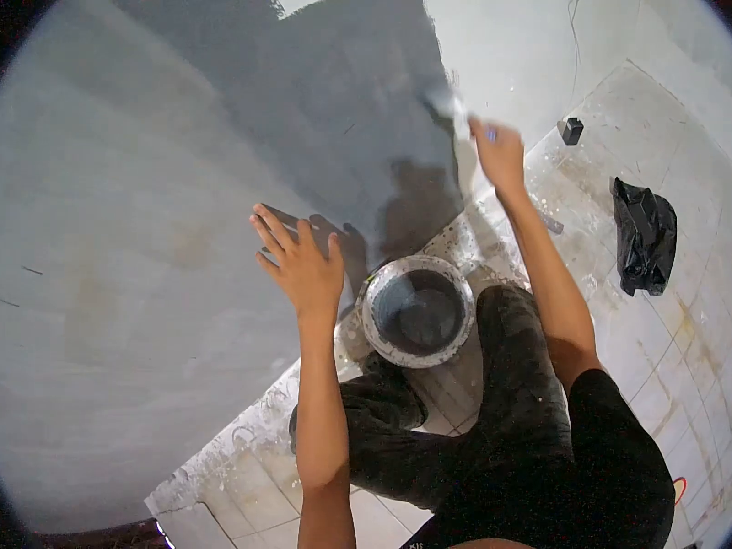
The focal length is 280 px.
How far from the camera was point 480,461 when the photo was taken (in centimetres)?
42.8

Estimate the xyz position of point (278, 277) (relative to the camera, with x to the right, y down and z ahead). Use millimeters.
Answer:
(-133, 4, 413)

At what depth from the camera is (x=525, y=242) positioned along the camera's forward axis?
335 millimetres

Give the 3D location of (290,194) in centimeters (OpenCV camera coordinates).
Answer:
(-12.2, -12.8, 42.6)

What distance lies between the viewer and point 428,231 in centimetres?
84.7

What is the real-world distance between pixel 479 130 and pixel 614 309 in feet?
2.48

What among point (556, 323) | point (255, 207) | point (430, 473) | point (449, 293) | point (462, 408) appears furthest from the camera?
point (449, 293)

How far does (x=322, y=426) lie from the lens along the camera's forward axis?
32.0cm

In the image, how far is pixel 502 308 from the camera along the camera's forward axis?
1.880 feet

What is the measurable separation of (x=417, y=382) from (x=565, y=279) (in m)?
0.58

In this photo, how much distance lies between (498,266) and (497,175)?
0.56m

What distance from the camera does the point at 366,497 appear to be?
29.89 inches

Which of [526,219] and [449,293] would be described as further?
[449,293]

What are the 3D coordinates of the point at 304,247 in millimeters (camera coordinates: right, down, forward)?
(-90, -39, 403)

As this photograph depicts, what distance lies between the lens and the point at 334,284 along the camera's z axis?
0.39 m

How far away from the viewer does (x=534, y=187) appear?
813 millimetres

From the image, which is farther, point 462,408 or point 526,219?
point 462,408

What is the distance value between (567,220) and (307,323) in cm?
86.6

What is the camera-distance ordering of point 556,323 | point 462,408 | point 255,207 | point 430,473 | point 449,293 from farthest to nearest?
point 449,293
point 462,408
point 430,473
point 255,207
point 556,323

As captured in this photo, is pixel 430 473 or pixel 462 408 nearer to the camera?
pixel 430 473

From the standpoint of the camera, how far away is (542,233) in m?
0.32

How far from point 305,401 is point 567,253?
2.795 ft

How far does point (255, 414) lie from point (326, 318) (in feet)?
2.91
